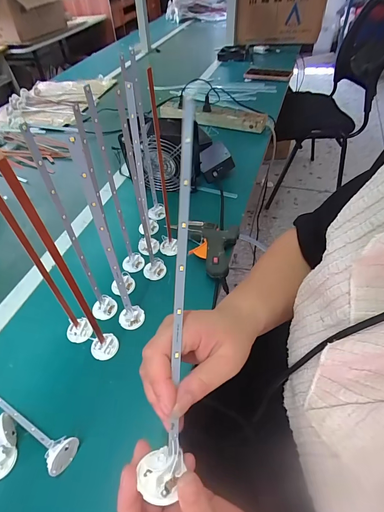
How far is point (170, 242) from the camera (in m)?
0.42
